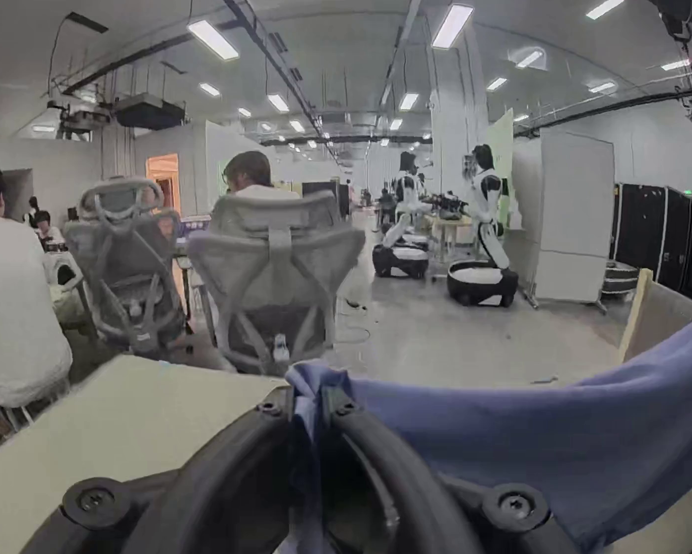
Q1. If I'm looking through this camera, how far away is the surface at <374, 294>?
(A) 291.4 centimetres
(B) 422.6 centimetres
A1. (A) 291.4 centimetres

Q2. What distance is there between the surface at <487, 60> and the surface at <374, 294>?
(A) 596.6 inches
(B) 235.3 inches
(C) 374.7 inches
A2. (B) 235.3 inches

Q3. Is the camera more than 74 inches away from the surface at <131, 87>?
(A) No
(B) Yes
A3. (B) Yes

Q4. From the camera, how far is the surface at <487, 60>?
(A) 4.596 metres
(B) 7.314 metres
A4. (A) 4.596 metres

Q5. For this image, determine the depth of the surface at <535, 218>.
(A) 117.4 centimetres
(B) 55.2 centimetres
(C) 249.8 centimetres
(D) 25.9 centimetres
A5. (C) 249.8 centimetres

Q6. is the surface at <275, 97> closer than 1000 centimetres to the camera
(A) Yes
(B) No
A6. (A) Yes

